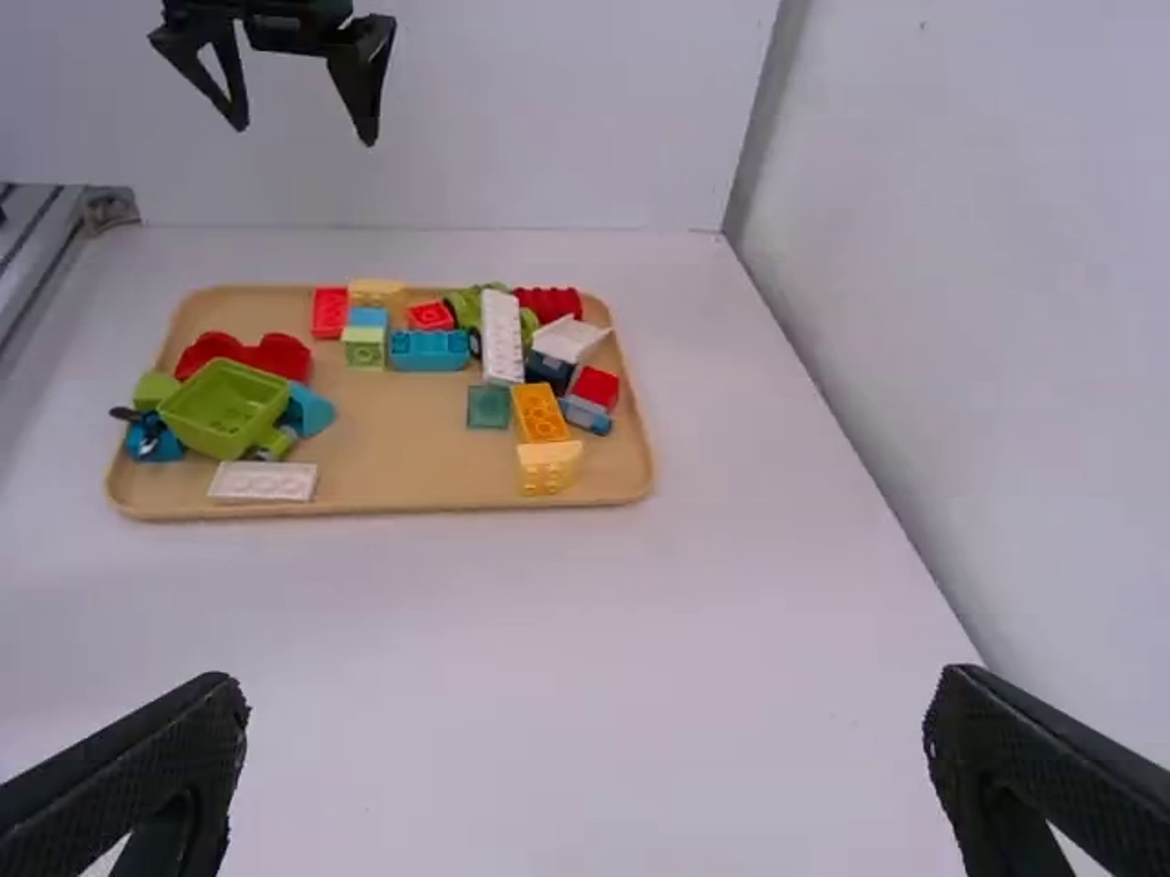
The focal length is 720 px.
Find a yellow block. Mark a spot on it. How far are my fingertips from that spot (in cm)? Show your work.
Where the fingertips would meet: at (592, 709), depth ≈ 9.5 cm
Yellow block: at (545, 464), depth ≈ 50.6 cm
Ahead = object depth - fingertip depth = 50.6 - 9.5 = 41.1 cm
Right of the fingertips ≈ -3.0 cm
Down from the fingertips ≈ -2.2 cm
Straight-line distance = √(ahead² + right² + down²) = √(41.1² + (-3.0)² + (-2.2)²) = 41.3 cm
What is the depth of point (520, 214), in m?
0.80
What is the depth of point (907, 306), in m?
0.58
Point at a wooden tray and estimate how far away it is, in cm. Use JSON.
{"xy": [399, 452], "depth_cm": 53.6}
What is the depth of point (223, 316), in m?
0.62
